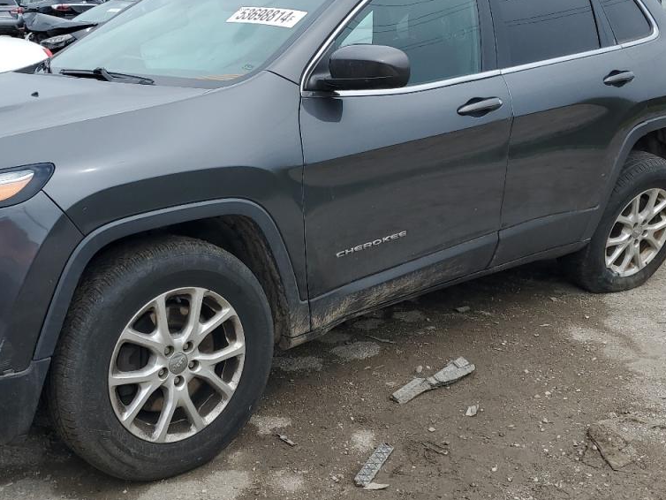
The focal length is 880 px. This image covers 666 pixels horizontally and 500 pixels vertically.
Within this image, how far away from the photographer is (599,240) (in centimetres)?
464

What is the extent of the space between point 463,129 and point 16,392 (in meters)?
2.03

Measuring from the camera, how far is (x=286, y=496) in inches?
115

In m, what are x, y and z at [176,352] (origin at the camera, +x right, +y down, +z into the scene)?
(-0.51, 0.33, 2.82)

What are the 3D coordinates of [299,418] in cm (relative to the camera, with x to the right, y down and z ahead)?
(-13, 65, 344)

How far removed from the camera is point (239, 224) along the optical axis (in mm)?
3017

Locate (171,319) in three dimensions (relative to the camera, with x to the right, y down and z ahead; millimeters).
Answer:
(-529, 228, 2849)

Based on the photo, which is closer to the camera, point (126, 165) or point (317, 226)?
point (126, 165)

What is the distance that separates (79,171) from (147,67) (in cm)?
99

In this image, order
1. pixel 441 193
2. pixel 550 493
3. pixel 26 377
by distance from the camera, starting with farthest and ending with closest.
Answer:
pixel 441 193 → pixel 550 493 → pixel 26 377

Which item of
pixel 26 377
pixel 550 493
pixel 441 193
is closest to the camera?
pixel 26 377

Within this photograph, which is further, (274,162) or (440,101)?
(440,101)

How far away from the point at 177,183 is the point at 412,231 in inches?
45.0

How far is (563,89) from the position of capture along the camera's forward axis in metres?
4.05

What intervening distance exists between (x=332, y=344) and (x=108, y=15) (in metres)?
8.86

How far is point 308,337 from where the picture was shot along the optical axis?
334 centimetres

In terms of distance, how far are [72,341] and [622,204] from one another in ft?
9.92

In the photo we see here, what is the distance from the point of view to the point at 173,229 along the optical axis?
9.62 feet

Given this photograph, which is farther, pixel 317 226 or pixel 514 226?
pixel 514 226

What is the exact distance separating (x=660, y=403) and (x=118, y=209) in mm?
2381

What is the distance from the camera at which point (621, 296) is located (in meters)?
4.88

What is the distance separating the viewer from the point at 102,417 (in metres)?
2.67

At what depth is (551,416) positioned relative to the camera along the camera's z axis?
11.7 feet
